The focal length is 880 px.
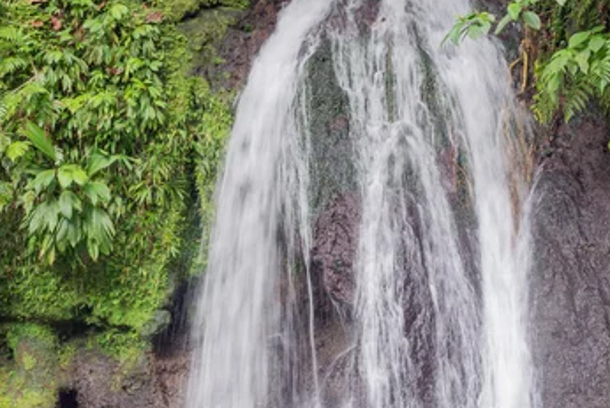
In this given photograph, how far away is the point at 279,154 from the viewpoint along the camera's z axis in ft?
27.4

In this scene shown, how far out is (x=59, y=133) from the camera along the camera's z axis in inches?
319

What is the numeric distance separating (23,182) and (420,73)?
3.88 metres

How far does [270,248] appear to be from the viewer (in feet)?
26.7

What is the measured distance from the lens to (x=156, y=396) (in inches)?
325

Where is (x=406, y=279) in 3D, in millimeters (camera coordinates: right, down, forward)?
(897, 671, 7801)

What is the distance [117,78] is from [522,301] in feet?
14.1

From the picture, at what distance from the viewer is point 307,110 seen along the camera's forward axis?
8.50 metres

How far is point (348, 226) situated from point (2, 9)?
160 inches

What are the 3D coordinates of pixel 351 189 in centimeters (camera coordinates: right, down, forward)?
(43, -13, 816)

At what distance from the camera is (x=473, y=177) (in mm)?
8197

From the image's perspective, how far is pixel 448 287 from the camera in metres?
7.82

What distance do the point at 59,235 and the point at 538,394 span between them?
14.1 ft

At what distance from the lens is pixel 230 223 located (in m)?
8.20

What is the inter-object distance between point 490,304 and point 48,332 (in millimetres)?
4109

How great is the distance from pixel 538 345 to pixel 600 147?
6.53 feet

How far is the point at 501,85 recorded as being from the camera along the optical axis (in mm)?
8615

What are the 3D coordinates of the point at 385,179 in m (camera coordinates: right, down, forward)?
(0.74, -0.23, 8.17)
